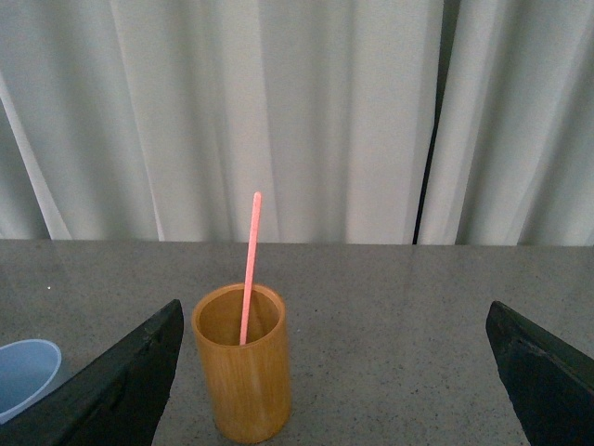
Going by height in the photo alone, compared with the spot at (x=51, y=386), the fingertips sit higher.
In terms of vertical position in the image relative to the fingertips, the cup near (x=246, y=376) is further down.
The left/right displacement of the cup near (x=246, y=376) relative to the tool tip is 5 cm to the left.
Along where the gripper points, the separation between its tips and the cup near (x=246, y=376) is 12 cm.
